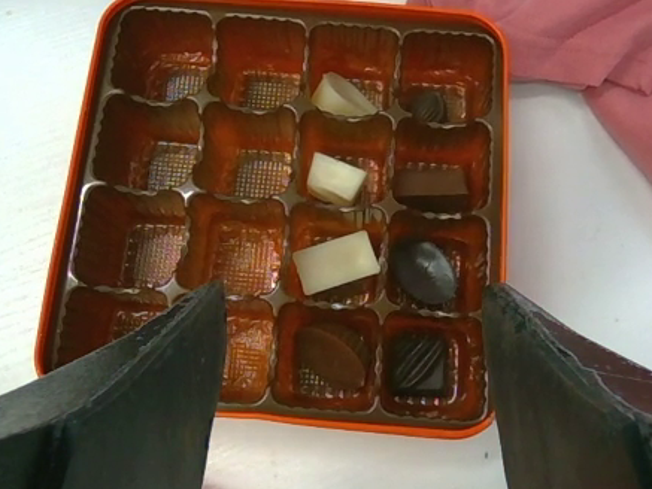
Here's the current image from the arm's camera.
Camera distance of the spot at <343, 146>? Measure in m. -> Roughly 0.306 metres.
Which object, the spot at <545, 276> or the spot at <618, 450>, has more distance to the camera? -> The spot at <545, 276>.
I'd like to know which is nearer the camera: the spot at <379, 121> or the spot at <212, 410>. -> The spot at <212, 410>.
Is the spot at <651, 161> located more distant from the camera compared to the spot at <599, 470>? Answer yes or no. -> Yes.
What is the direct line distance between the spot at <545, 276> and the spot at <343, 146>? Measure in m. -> Roughly 0.118 metres.
